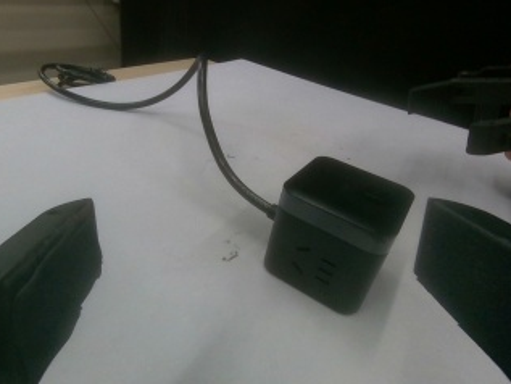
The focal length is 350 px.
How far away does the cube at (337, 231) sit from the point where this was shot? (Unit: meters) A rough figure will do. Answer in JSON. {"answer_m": 0.17}
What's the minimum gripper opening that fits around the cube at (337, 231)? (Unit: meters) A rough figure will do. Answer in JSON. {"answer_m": 0.06}
